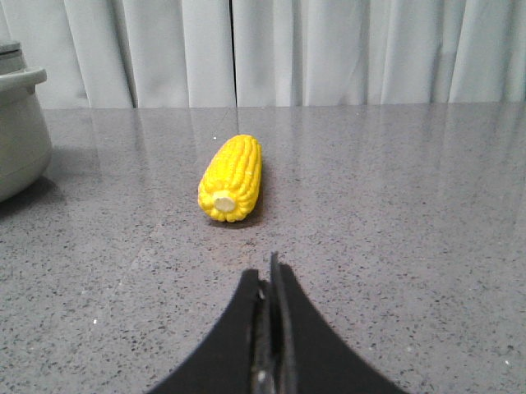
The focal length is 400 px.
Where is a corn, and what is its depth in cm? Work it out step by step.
Position in the image: (228, 185)
Edges: (204, 175), (260, 180)
Size in pixels = √((260 - 204)² + (180 - 175)²) = 56 px
Physical size ≈ 4.8 cm
Depth = focal length · physical size / size in pixels = 400 · 4.8 / 56 = 34.3 cm
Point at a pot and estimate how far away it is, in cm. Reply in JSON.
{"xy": [25, 135], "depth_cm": 38.2}
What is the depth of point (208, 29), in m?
0.709
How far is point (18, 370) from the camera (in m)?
0.211
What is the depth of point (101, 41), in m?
0.725
